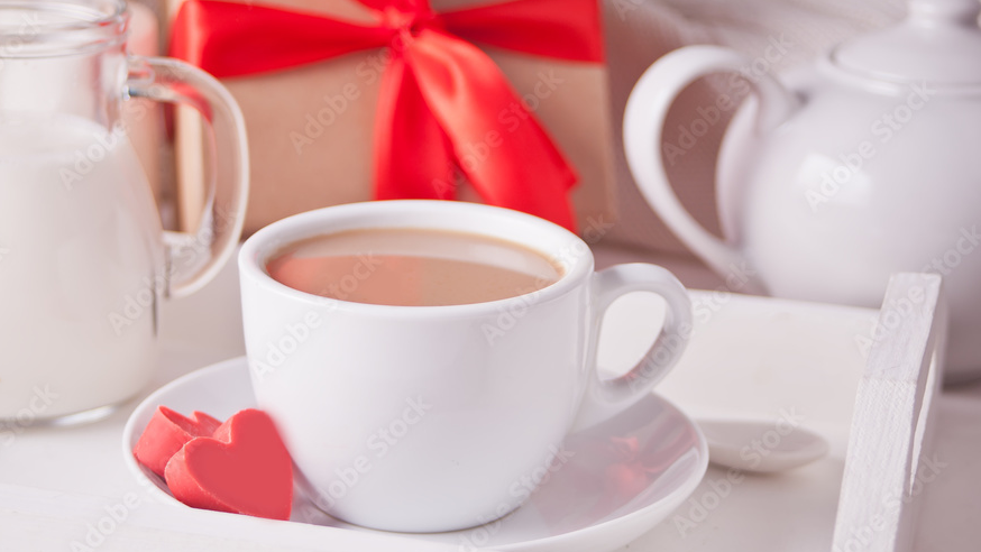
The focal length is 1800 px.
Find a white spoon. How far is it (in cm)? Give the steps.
Position in the image: (761, 445)
Opposite edges: (705, 438), (827, 452)
Size in pixels = sqrt((827 - 705)^2 + (452 - 438)^2) = 123 px
True size ≈ 3.5 cm
Distance = focal length * true size / size in pixels = 1800 * 3.5 / 123 = 51.2 cm
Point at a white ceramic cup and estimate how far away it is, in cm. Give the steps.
Position in the image: (441, 373)
Opposite edges: (256, 393), (684, 342)
Size in pixels = sqrt((684 - 256)^2 + (393 - 342)^2) = 431 px
True size ≈ 10.7 cm
Distance = focal length * true size / size in pixels = 1800 * 10.7 / 431 = 44.7 cm
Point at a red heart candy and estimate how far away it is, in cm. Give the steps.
Position in the image: (236, 469)
Opposite edges: (166, 472), (290, 467)
Size in pixels = sqrt((290 - 166)^2 + (472 - 467)^2) = 124 px
True size ≈ 3.1 cm
Distance = focal length * true size / size in pixels = 1800 * 3.1 / 124 = 45.0 cm
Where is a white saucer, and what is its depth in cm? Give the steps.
Position in the image: (555, 515)
Opposite edges: (124, 430), (689, 493)
Size in pixels = sqrt((689 - 124)^2 + (493 - 430)^2) = 569 px
True size ≈ 15.1 cm
Distance = focal length * true size / size in pixels = 1800 * 15.1 / 569 = 47.8 cm
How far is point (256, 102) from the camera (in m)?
0.608
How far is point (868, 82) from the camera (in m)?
0.588
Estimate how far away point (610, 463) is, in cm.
49.3
